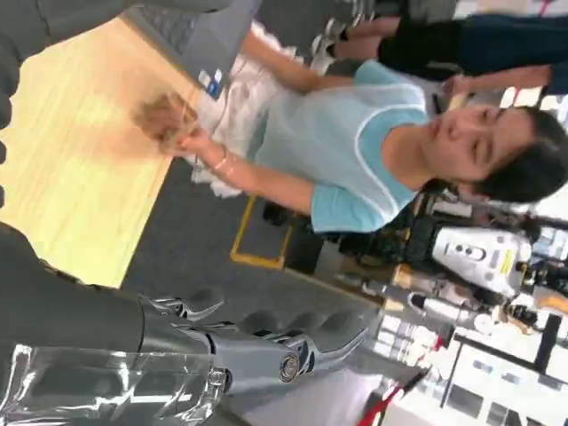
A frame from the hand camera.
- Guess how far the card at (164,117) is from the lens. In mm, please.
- Roughly 547 millimeters
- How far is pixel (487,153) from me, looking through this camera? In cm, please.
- Roughly 68.2 centimeters
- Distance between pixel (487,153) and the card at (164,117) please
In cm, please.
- Roughly 54.4 centimeters
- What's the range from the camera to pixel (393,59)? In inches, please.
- Roughly 80.1 inches
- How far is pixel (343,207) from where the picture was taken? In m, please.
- Roughly 0.849 meters
